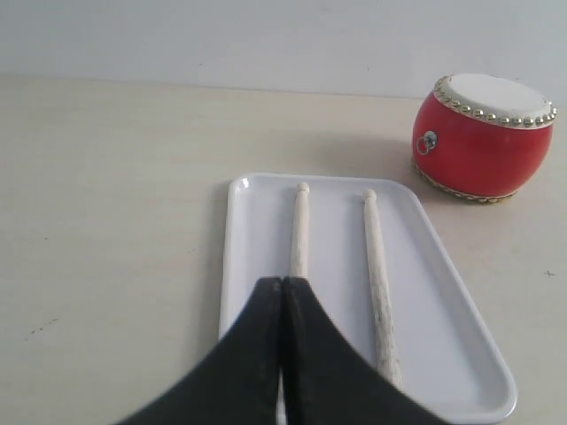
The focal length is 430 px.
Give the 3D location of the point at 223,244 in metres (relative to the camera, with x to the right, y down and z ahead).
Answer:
(-0.051, 0.046, 0.385)

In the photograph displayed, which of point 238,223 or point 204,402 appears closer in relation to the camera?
point 204,402

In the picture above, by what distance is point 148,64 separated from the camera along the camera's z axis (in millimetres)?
627

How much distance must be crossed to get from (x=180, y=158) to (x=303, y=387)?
0.443 metres

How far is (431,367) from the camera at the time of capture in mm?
306

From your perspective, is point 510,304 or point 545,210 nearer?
point 510,304

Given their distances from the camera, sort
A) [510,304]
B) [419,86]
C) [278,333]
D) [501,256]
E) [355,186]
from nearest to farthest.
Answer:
[278,333]
[510,304]
[501,256]
[355,186]
[419,86]

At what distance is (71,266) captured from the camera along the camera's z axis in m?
0.347

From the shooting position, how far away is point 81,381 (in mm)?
274

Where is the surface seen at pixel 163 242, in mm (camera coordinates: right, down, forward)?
(-103, 43, 380)

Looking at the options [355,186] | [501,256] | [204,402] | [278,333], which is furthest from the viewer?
[355,186]

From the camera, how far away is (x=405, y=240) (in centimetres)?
41.3

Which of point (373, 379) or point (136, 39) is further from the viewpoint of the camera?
point (136, 39)

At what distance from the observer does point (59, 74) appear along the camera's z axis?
623 millimetres

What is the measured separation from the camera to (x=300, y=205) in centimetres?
43.7

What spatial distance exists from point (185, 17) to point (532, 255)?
19.85 inches

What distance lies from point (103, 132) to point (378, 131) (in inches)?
13.84

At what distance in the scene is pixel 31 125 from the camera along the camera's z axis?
1.688 ft

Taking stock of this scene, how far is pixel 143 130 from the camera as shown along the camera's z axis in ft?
1.743

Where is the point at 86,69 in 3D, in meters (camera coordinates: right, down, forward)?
(-0.277, -0.175, 0.623)

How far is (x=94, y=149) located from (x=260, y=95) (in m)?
0.263

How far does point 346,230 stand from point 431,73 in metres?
0.386

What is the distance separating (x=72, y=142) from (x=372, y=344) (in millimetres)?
388
